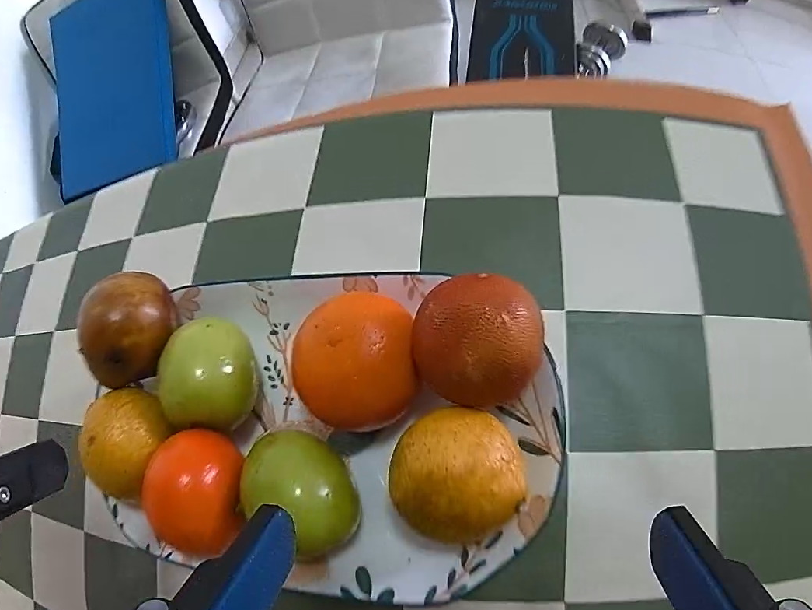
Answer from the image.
[request] After the dimpled yellow citrus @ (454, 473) and the green fruit @ (290, 469) trade places, the dimpled yellow citrus ends up on which side of where it started in the image, right or left?
[reply] left
[request] If the photo were rotated 90 degrees clockwise, would the green fruit @ (290, 469) appear above or below the dimpled yellow citrus?
[reply] above
